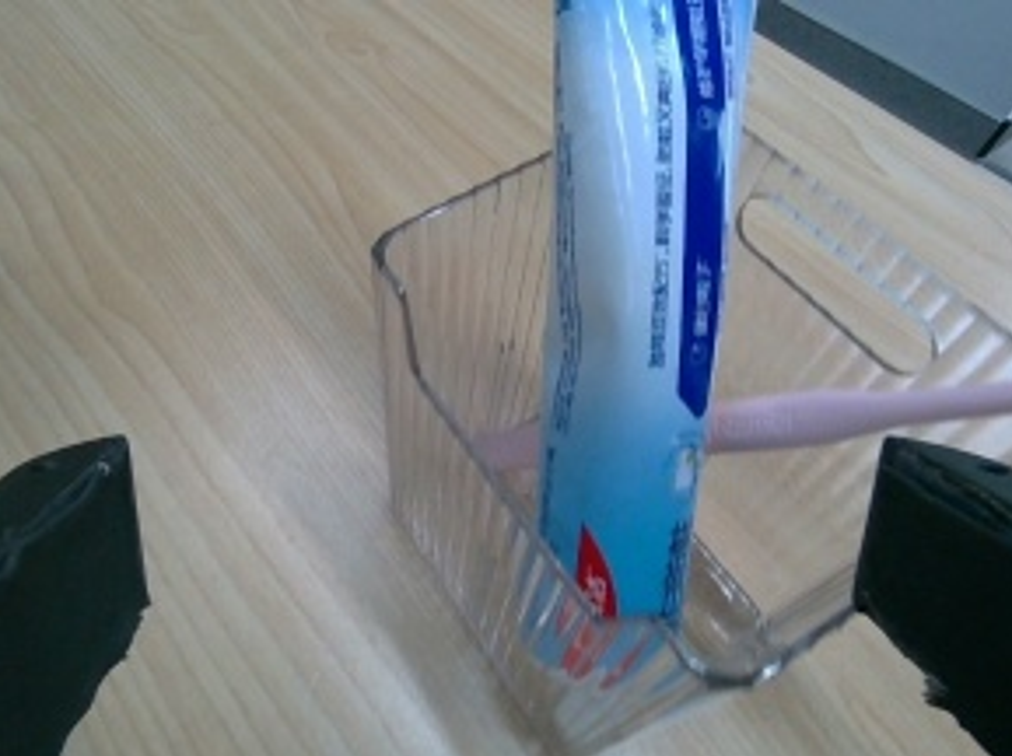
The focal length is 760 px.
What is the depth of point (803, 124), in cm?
37.6
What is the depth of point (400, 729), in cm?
20.6
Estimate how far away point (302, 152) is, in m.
0.339
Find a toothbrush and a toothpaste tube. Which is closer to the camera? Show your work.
Toothbrush: pixel (803, 418), depth ≈ 16.8 cm
Toothpaste tube: pixel (649, 54), depth ≈ 14.7 cm
Comparison: 14.7 < 16.8
Closer: toothpaste tube
